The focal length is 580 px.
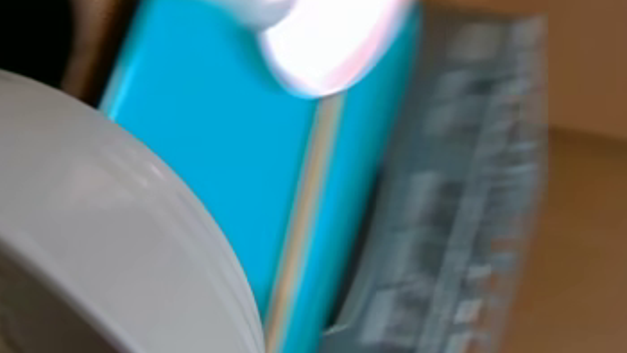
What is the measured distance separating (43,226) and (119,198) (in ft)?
0.055

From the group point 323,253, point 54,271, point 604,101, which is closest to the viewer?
point 54,271

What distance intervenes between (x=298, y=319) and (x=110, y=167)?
0.380 m

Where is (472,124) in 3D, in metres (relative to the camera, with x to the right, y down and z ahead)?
(0.133, -0.044, 0.508)

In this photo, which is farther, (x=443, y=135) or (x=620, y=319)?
(x=620, y=319)

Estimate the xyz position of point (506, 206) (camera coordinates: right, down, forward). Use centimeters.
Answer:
(17.8, 2.9, 55.9)

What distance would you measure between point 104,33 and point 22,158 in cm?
17.9

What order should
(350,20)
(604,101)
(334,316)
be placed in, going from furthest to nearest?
(604,101) > (334,316) > (350,20)

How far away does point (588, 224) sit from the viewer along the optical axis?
110.2cm

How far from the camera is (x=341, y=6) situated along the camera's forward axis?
1.257 ft

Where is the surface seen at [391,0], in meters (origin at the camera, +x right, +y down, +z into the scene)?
(0.053, -0.123, 0.416)

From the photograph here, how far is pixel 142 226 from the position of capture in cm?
7.4

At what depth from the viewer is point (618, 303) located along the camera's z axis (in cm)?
105.5

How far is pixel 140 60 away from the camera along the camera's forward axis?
240mm

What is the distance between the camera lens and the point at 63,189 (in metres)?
0.067

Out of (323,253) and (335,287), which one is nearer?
(323,253)

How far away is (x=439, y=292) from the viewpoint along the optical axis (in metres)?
0.480

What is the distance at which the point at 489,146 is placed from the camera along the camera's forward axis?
1.638 feet

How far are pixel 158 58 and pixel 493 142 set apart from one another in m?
0.331

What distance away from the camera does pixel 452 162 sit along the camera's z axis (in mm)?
505

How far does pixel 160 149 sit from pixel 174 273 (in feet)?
0.658

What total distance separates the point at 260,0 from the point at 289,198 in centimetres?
14.3

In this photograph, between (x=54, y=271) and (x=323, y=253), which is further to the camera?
(x=323, y=253)
